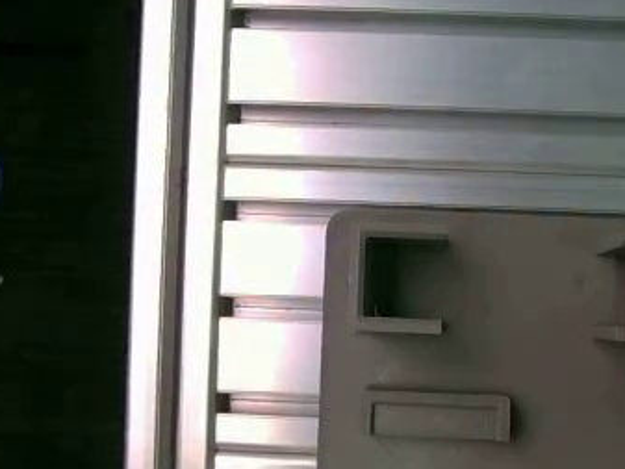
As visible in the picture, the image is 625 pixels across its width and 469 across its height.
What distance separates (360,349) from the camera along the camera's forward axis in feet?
0.956

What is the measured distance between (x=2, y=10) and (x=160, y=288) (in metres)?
1.126

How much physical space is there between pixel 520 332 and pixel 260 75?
0.150 m

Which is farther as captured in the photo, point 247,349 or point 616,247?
point 247,349

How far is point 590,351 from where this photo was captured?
277 millimetres

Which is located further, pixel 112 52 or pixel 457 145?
pixel 112 52

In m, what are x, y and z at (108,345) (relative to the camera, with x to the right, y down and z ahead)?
(-0.319, 0.178, 1.204)

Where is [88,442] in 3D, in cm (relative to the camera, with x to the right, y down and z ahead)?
(-35.2, 32.9, 119.1)

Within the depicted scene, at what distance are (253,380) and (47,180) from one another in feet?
3.385

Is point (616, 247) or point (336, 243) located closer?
point (616, 247)

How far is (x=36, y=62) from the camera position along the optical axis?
4.164ft

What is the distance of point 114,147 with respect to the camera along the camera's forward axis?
123.5cm

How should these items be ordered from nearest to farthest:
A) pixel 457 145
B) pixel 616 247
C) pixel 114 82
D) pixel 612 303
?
1. pixel 616 247
2. pixel 612 303
3. pixel 457 145
4. pixel 114 82

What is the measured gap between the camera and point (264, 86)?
0.315 m

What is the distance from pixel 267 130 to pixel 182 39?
53mm

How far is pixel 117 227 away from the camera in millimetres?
1222

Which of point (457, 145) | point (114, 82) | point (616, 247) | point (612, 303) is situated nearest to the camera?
point (616, 247)

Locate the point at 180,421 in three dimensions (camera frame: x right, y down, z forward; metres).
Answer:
(-0.054, 0.078, 0.308)

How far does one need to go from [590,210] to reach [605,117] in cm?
3.9

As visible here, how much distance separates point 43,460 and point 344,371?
1052mm

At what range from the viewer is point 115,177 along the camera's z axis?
1230mm

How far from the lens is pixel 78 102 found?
1251 millimetres

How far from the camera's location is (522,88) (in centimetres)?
29.8
